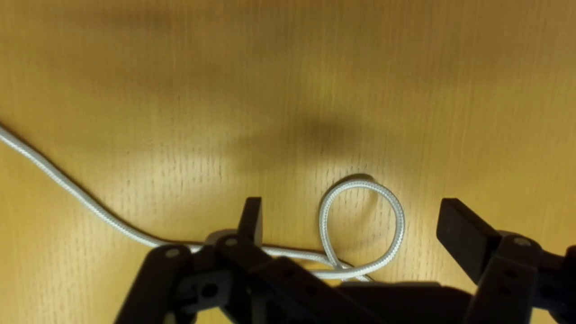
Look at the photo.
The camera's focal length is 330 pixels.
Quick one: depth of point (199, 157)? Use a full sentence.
The depth of point (199, 157) is 24.3 centimeters.
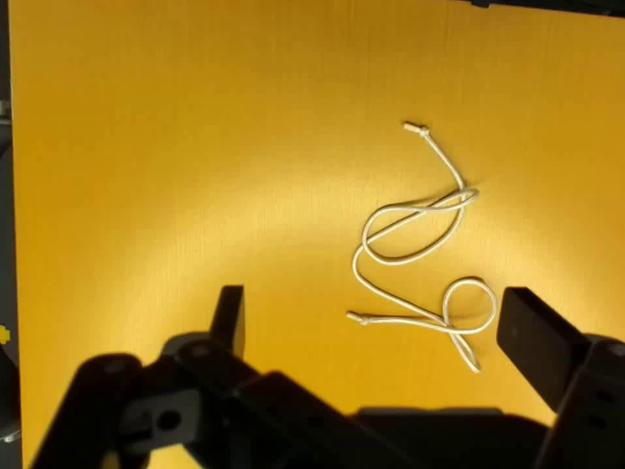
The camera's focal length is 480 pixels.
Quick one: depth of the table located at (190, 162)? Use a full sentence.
The depth of the table located at (190, 162) is 59.6 centimeters.
